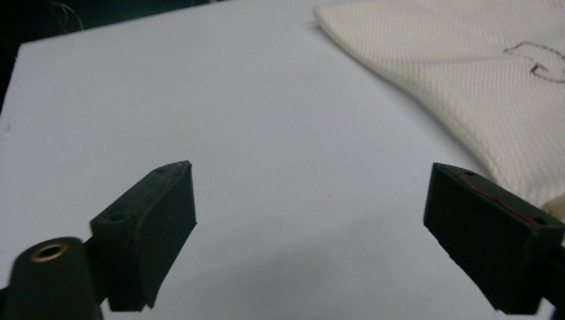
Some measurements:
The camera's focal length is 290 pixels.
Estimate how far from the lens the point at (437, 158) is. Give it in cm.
21.7
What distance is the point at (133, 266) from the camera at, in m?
0.064
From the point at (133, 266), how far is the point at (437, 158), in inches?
8.5
